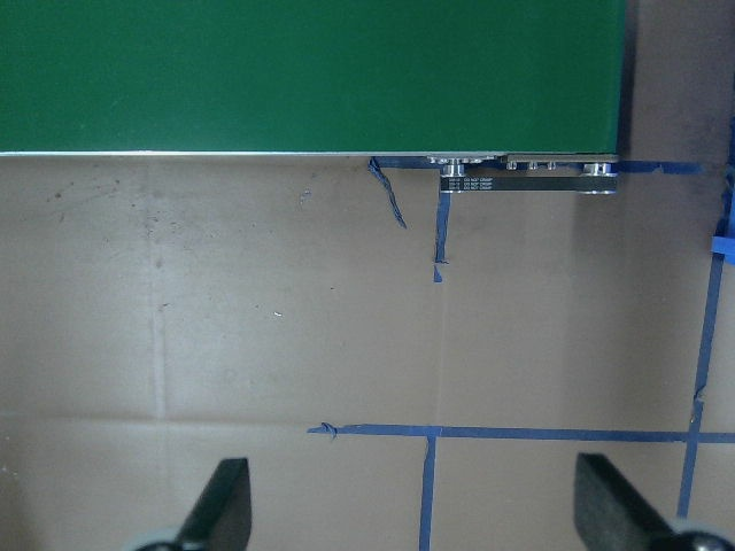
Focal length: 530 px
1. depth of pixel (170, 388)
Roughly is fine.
49 centimeters.
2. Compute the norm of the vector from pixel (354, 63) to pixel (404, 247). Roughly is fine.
16 centimeters.
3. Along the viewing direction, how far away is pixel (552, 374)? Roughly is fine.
48 centimeters.
